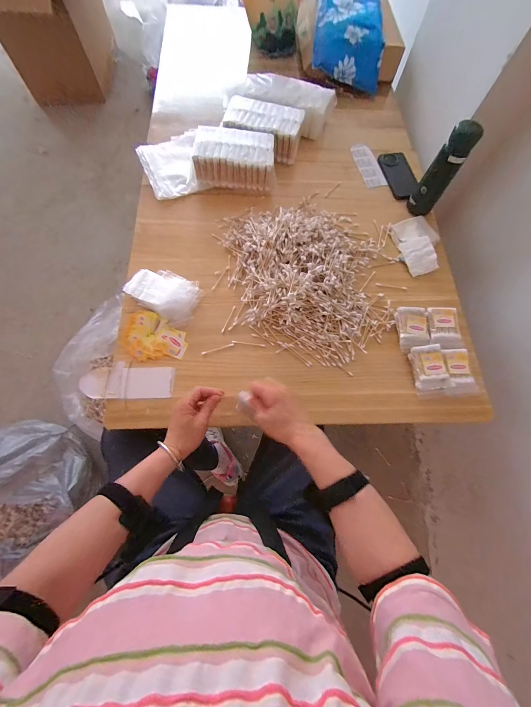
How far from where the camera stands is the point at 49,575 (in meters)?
0.30

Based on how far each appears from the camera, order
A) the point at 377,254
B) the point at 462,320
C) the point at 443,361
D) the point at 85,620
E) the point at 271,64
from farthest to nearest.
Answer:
the point at 271,64 → the point at 377,254 → the point at 462,320 → the point at 443,361 → the point at 85,620

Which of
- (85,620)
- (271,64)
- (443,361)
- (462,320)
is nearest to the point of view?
(85,620)

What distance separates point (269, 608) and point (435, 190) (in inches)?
31.07

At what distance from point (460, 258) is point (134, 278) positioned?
833mm

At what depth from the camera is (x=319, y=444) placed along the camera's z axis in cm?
36.6

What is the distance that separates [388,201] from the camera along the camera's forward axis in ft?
2.27

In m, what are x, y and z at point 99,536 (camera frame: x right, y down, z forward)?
(-0.202, 0.224, 0.334)

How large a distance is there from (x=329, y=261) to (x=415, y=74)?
2.550ft

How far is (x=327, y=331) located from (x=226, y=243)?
0.31 m

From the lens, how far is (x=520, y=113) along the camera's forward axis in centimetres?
57.7

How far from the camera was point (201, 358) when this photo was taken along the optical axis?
1.866 feet

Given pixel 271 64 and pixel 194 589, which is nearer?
pixel 194 589

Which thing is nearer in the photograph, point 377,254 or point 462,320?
point 462,320

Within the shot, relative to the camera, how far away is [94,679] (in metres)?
0.17

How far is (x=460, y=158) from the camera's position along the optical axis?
0.55 m

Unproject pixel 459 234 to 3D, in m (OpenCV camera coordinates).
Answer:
(0.519, -0.320, 0.734)

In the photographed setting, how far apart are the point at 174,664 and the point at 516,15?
1.27m

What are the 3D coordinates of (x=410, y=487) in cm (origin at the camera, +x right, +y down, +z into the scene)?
(46.7, 43.4, 88.5)

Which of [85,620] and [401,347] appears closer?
[85,620]

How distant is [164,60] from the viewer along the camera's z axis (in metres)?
0.89

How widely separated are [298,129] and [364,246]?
0.35 metres

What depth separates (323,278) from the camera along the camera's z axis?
0.58 meters
